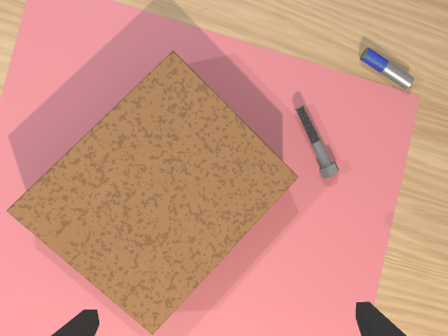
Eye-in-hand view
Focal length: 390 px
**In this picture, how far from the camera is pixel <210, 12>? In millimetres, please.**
280mm or so.

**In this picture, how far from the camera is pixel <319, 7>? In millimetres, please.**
290mm or so.

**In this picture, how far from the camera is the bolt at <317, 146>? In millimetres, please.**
278mm or so.

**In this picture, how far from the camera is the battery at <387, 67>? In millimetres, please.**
285mm or so.

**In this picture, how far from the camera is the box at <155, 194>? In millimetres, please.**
236mm or so.

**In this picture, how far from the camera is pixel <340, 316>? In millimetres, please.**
289mm or so.

